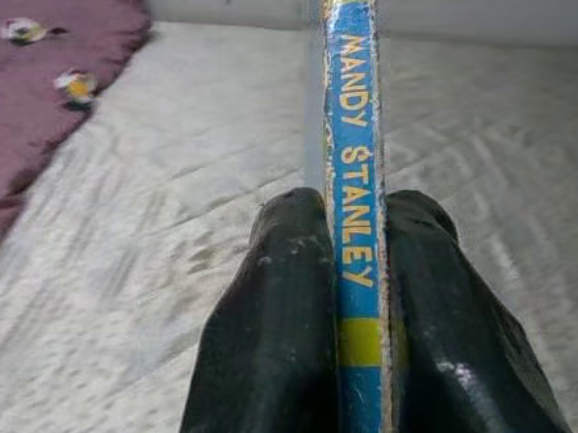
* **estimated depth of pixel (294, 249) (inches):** 2.8
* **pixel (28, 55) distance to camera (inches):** 42.3
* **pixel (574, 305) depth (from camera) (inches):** 24.6
